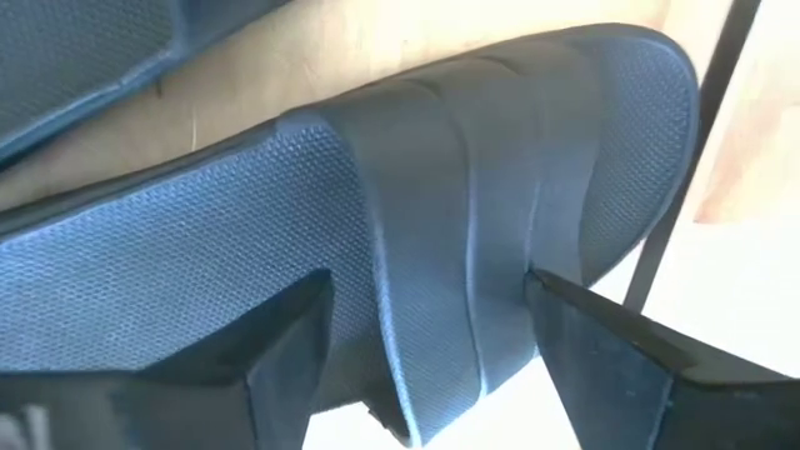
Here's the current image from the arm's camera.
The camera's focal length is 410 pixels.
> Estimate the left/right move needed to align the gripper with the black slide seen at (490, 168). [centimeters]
1.1 centimeters right
